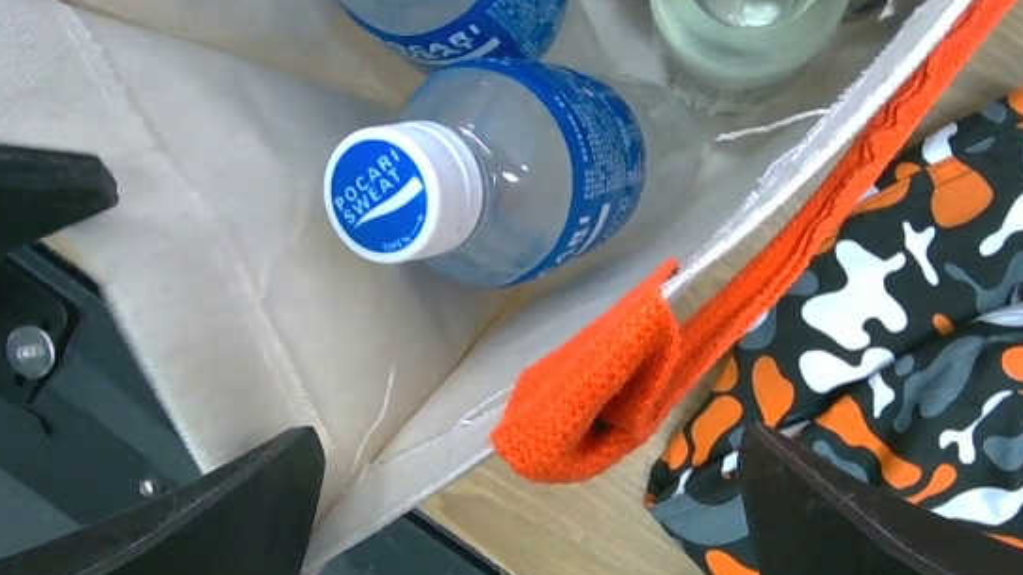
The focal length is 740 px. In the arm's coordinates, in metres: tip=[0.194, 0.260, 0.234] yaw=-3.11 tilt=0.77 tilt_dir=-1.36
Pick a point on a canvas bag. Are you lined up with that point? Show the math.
Canvas bag: pixel (149, 31)
Where the gripper would land if it went straight down: (619, 336)
Gap right in the image: about -0.090 m
Gap up in the image: about 0.091 m
Image right, in the arm's axes = (cos(yaw), sin(yaw)) = (cos(-3.11), sin(-3.11)) = (-1.000, -0.032)
Image up, in the arm's axes = (-sin(yaw), cos(yaw)) = (0.032, -1.000)
Move = gap right * image right + gap up * image up = -0.090 * (-1.000, -0.032) + 0.091 * (0.032, -1.000) = (0.093, -0.088) m
Goal = tip + move = (0.194, 0.260) + (0.093, -0.088) = (0.287, 0.172) m
Distance to move = sqrt(0.093^2 + (-0.088)^2) = 0.128 m
Lined up (within 0.02 m)? 0.128 >= 0.02, so no
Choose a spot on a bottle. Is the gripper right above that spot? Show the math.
Bottle: pixel (515, 164)
Where the gripper would land if it went straight down: (619, 336)
Gap right in the image: about -0.011 m
Gap up in the image: about 0.061 m
Image right, in the arm's axes = (cos(yaw), sin(yaw)) = (cos(-3.11), sin(-3.11)) = (-1.000, -0.032)
Image up, in the arm's axes = (-sin(yaw), cos(yaw)) = (0.032, -1.000)
Move = gap right * image right + gap up * image up = -0.011 * (-1.000, -0.032) + 0.061 * (0.032, -1.000) = (0.013, -0.061) m
Goal = tip + move = (0.194, 0.260) + (0.013, -0.061) = (0.207, 0.199) m
Distance to move = sqrt(0.013^2 + (-0.061)^2) = 0.062 m
Lined up (within 0.02 m)? 0.062 >= 0.02, so no
